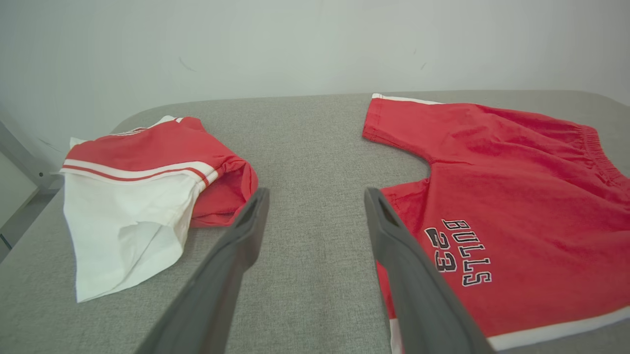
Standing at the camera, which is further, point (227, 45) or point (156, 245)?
point (227, 45)

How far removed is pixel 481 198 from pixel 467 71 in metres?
0.529

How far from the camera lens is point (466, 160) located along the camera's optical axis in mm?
263

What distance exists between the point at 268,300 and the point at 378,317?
0.271ft

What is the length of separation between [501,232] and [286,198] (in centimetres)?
20.0

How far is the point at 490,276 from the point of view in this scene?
0.618ft

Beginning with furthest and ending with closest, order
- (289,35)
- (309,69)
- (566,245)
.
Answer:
(309,69)
(289,35)
(566,245)

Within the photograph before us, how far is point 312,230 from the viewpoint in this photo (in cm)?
21.5

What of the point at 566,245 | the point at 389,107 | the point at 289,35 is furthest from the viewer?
the point at 289,35

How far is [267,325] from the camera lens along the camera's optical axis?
171 millimetres

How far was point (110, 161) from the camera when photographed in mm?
229

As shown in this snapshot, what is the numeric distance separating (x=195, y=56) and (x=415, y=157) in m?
0.514

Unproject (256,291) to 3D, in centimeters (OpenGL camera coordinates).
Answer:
(-4.5, -9.4, -18.4)

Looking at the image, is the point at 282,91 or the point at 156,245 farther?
the point at 282,91

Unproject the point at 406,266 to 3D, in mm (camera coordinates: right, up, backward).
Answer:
(27, -28, -69)

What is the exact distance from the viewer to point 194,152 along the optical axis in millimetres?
230

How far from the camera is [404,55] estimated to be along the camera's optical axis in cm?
57.1

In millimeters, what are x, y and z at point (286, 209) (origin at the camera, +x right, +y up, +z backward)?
(-26, -39, -230)

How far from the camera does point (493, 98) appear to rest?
0.431 metres

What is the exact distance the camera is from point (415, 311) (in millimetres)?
60

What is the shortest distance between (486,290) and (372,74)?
1.731 ft

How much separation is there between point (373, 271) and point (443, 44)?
59.1 centimetres

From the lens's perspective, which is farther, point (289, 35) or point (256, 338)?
point (289, 35)
